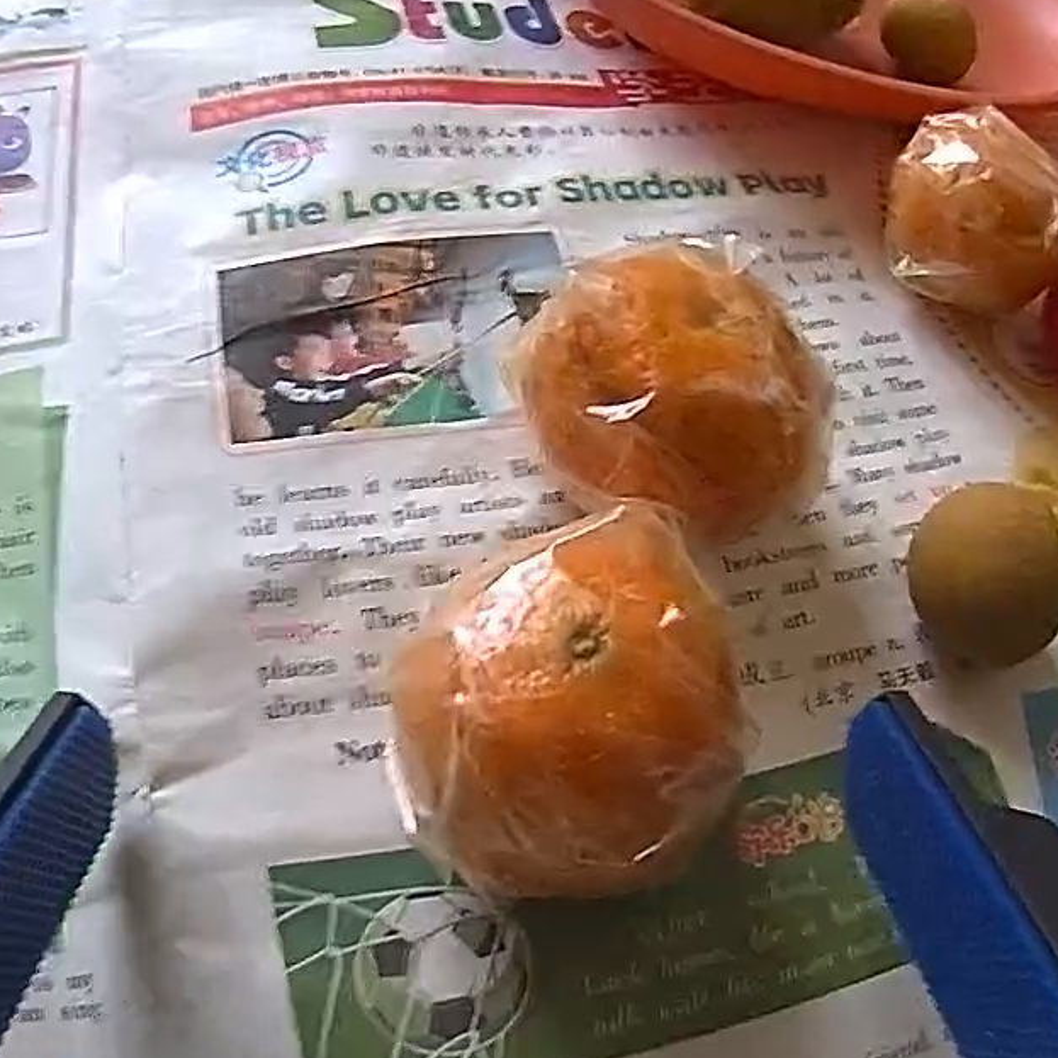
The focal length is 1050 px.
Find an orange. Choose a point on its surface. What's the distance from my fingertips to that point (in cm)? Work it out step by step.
Where the fingertips would meet: pixel (471, 717), depth ≈ 13.1 cm
Orange: pixel (573, 724), depth ≈ 9.9 cm
Ahead = object depth - fingertip depth = 9.9 - 13.1 = -3.2 cm
Right of the fingertips ≈ 1.0 cm
Down from the fingertips ≈ -0.8 cm
Total distance = √(ahead² + right² + down²) = √((-3.2)² + 1.0² + (-0.8)²) = 3.4 cm
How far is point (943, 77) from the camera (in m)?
0.21
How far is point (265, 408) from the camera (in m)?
0.16
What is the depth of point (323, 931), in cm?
11.6
